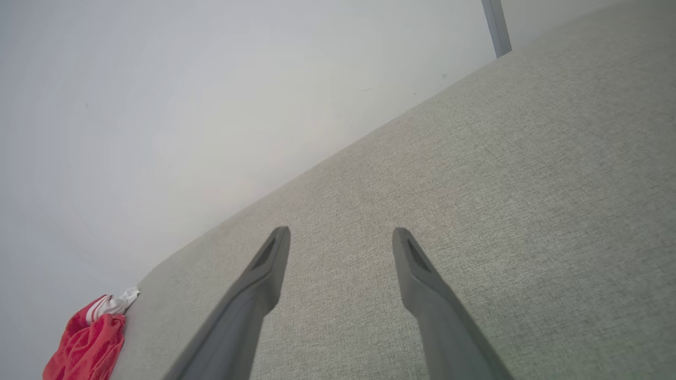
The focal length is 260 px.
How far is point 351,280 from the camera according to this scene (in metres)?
0.21

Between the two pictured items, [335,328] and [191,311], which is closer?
[335,328]

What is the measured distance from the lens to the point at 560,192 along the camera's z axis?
0.556ft

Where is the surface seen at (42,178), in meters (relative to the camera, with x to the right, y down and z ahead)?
(-0.754, -0.028, 0.634)

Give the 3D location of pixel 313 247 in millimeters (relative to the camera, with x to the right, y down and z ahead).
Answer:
(-25, 61, 271)

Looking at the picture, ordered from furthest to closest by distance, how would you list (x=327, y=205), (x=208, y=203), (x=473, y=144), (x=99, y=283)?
(x=99, y=283)
(x=208, y=203)
(x=327, y=205)
(x=473, y=144)

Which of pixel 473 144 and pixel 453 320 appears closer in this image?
pixel 453 320

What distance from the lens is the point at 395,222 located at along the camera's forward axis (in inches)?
9.06

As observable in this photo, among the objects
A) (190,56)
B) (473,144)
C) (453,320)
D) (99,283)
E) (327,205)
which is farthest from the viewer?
(99,283)

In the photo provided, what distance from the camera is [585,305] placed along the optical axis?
126mm

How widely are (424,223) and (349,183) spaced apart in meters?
0.12

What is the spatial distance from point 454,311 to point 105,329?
1.840ft

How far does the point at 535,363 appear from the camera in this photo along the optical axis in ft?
0.40

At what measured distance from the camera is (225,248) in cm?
40.2

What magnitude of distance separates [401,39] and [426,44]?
1.95 inches

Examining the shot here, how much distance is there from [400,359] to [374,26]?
19.96 inches

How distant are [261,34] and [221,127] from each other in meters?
0.21

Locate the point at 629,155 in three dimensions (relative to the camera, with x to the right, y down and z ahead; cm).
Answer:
(18.7, -2.1, 15.9)

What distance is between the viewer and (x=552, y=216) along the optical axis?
163 mm

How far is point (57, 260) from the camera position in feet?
2.67

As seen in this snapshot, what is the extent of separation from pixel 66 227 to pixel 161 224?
0.30 metres

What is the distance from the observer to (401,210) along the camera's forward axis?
23.7 centimetres
